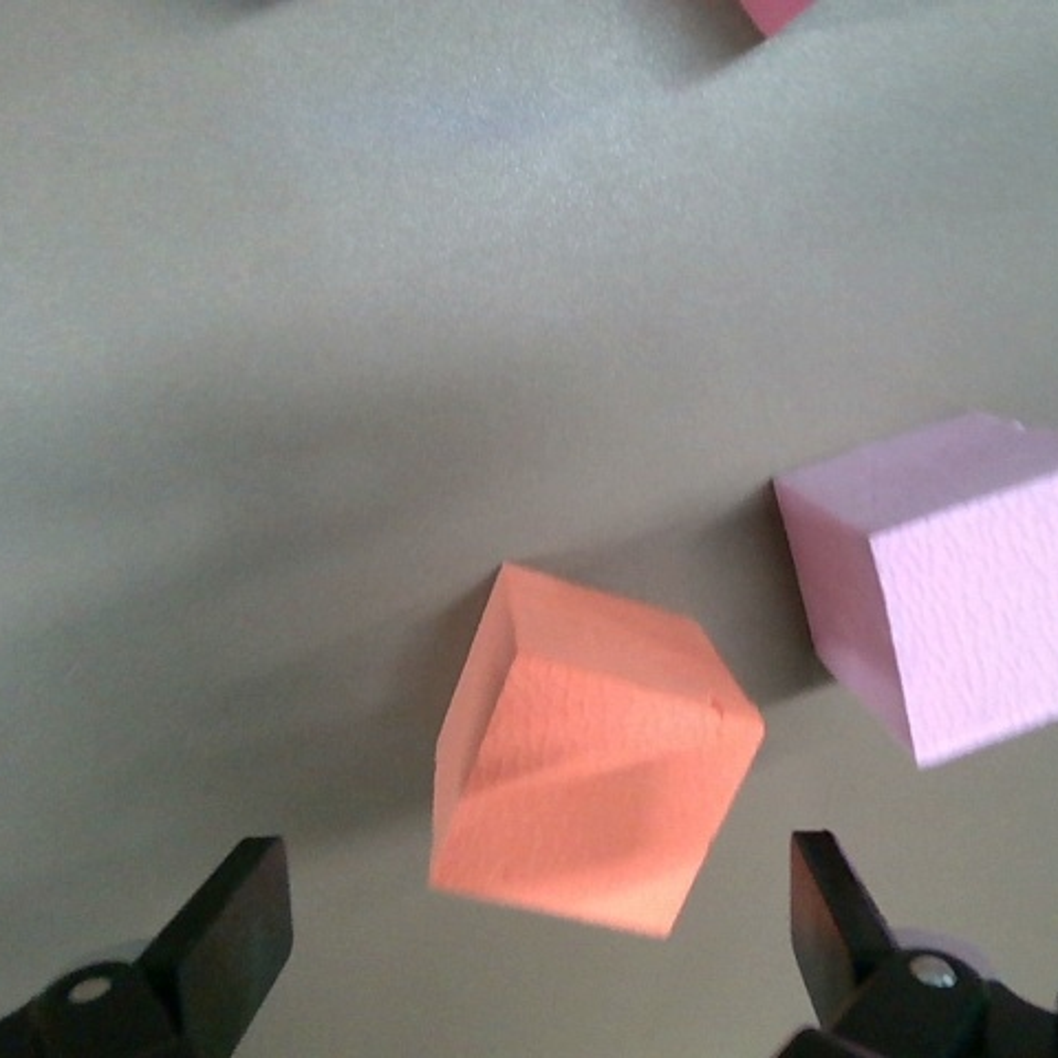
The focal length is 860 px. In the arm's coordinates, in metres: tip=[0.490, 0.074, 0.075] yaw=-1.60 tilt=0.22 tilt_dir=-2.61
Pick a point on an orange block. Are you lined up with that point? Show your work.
Orange block: at (591, 757)
Going straight down, the gripper lands at: (535, 785)
Offset right in the picture ~ 0.012 m
Offset up in the picture ~ 0.005 m
Picture right, in the arm's axes = (cos(yaw), sin(yaw)) = (cos(-1.60), sin(-1.60)) = (-0.029, -1.000)
Picture up, in the arm's axes = (-sin(yaw), cos(yaw)) = (1.000, -0.029)
Move = offset right * picture right + offset up * picture up = 0.012 * (-0.029, -1.000) + 0.005 * (1.000, -0.029) = (0.005, -0.012) m
Goal = tip + move = (0.490, 0.074) + (0.005, -0.012) = (0.495, 0.062) m
Length of the move = sqrt(0.005**2 + (-0.012)**2) = 0.013 m
Lined up (within 0.02 m)? 0.013 < 0.02, so yes
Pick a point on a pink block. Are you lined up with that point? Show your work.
Pink block: at (973, 580)
Going straight down, the gripper lands at: (535, 785)
Offset right in the picture ~ 0.095 m
Offset up in the picture ~ 0.040 m
Picture right, in the arm's axes = (cos(yaw), sin(yaw)) = (cos(-1.60), sin(-1.60)) = (-0.029, -1.000)
Picture up, in the arm's axes = (-sin(yaw), cos(yaw)) = (1.000, -0.029)
Move = offset right * picture right + offset up * picture up = 0.095 * (-0.029, -1.000) + 0.040 * (1.000, -0.029) = (0.037, -0.096) m
Goal = tip + move = (0.490, 0.074) + (0.037, -0.096) = (0.527, -0.022) m
Length of the move = sqrt(0.037**2 + (-0.096)**2) = 0.103 m
Lined up (within 0.02 m)? 0.103 >= 0.02, so no
